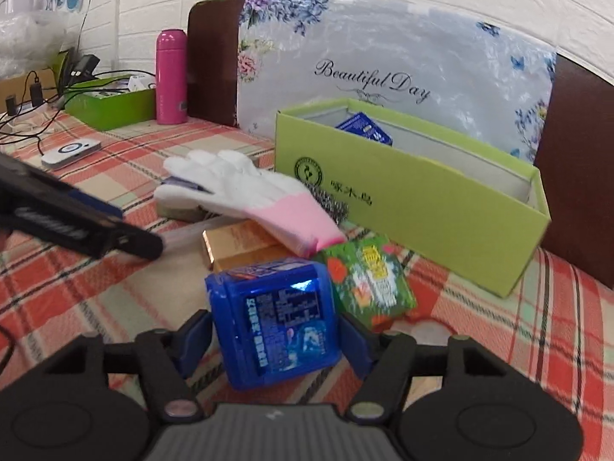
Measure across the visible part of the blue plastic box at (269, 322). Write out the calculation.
True size ≈ 5.0 cm
Edges: (216, 334), (335, 308)
Size in pixels = √((335 − 216)² + (334 − 308)²) = 122 px
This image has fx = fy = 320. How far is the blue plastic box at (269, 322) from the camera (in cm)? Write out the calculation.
Depth = focal length × true size / size in pixels = 320 × 5.0 / 122 = 13.1 cm
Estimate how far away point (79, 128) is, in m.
0.55
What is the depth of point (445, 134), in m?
0.34
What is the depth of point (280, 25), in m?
0.42
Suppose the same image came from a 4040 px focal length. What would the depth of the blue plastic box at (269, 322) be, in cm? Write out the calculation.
Depth = focal length × true size / size in pixels = 4040 × 5.0 / 122 = 165.6 cm
